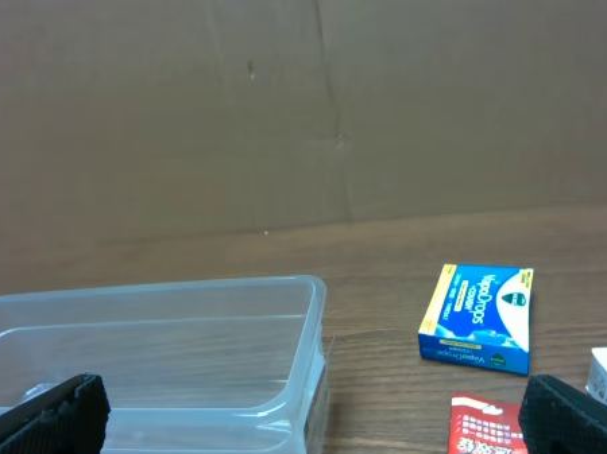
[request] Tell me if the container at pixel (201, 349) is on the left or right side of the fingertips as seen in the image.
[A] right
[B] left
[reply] B
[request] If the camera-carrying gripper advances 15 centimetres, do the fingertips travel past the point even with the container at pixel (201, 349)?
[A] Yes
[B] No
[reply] B
